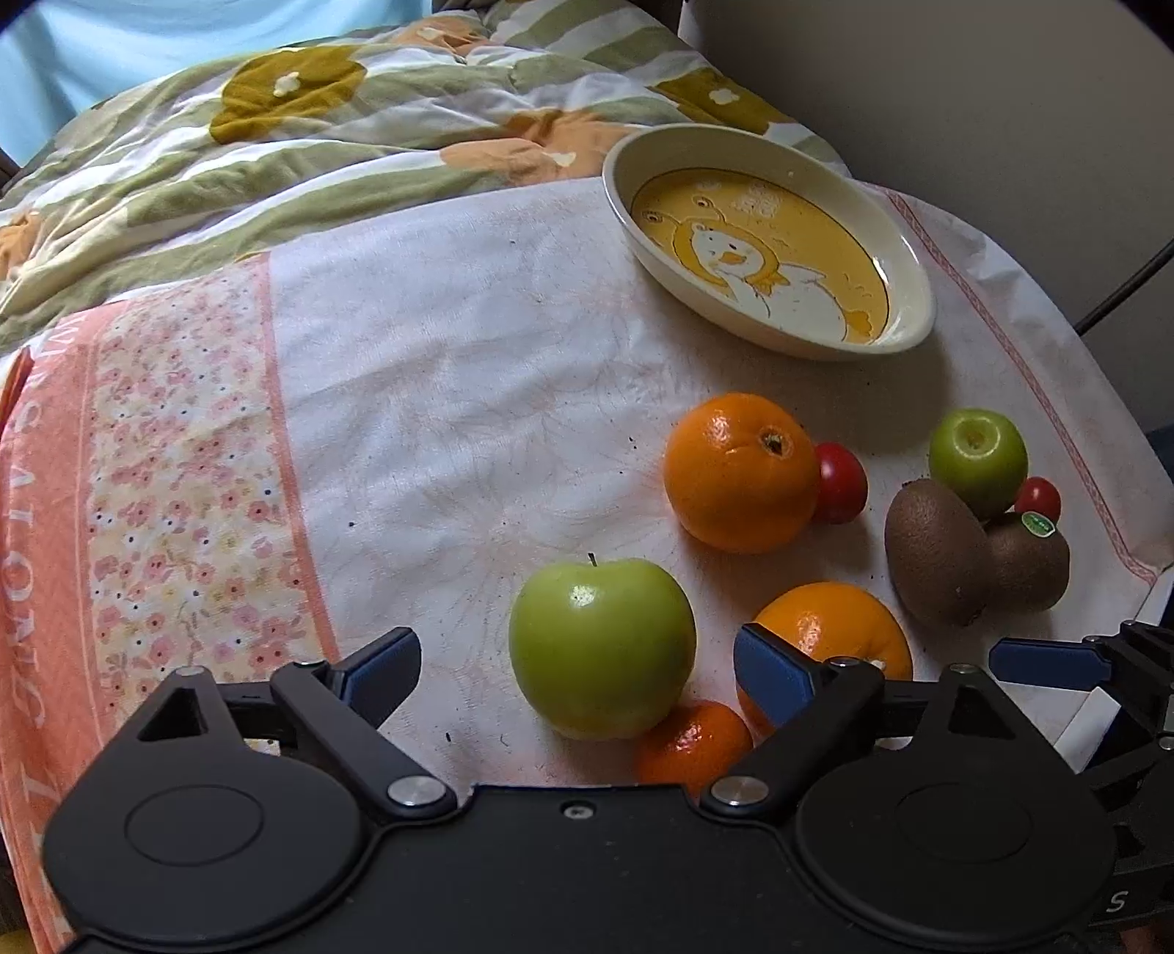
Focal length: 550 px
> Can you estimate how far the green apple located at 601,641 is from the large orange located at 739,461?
7.5 cm
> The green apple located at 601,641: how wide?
5.2 cm
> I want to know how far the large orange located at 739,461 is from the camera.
17.1 cm
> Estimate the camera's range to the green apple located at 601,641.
13.7 cm
